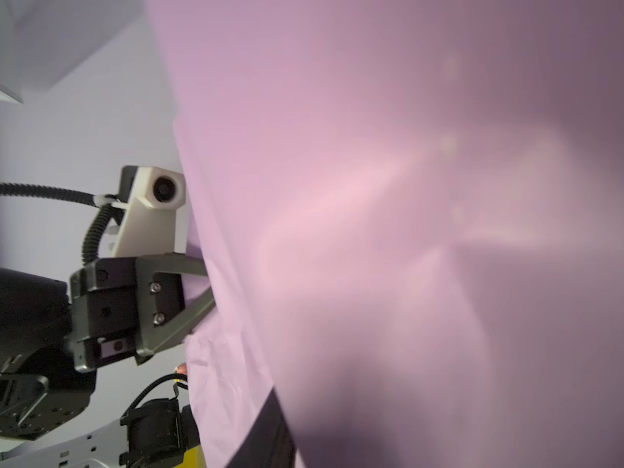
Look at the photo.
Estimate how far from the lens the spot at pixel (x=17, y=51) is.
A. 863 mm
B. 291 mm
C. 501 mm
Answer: C
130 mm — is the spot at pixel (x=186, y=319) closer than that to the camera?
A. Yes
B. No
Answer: B
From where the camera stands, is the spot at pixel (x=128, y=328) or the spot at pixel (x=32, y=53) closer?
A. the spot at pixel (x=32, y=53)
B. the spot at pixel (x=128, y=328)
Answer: B
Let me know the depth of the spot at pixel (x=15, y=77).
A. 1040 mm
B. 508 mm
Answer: B
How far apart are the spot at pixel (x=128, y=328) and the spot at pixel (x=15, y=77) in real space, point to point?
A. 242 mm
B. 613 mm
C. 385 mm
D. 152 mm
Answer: B
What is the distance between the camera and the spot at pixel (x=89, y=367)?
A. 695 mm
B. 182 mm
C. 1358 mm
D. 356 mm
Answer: B
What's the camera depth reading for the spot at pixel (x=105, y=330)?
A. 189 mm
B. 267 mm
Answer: A
